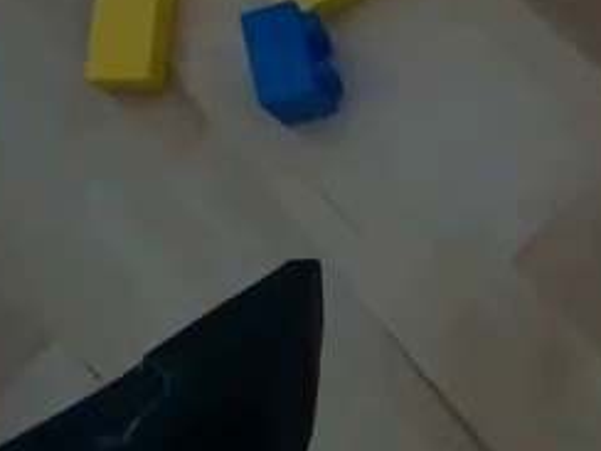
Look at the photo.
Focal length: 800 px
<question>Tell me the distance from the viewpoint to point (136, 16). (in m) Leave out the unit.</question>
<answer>0.286</answer>
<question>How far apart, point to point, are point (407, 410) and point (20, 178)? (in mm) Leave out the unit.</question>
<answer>164</answer>
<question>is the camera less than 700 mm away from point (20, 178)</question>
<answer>yes</answer>
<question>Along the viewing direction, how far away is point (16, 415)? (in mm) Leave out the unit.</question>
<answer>300</answer>
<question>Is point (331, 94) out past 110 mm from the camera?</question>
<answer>yes</answer>
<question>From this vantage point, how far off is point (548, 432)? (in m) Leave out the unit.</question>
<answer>0.251</answer>
